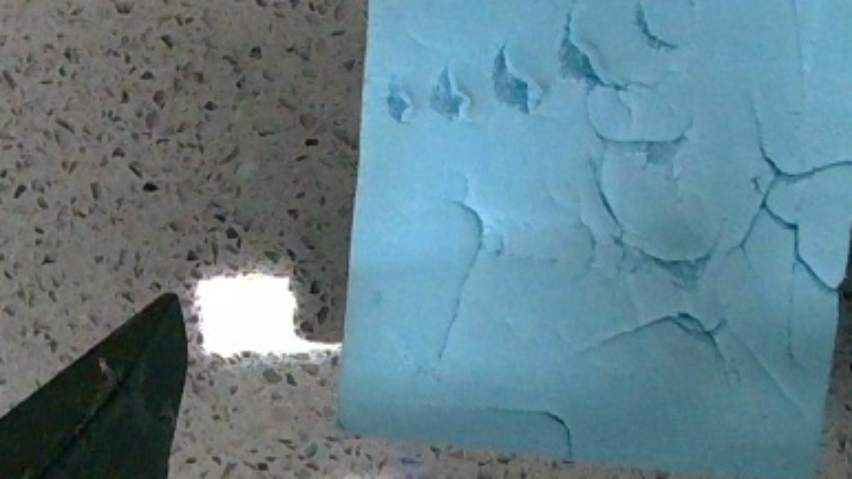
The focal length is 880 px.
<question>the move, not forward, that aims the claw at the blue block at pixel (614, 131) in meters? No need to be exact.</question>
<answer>0.01 right and 0.02 up</answer>
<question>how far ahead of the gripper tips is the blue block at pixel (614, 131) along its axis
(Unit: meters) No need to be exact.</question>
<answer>0.01</answer>
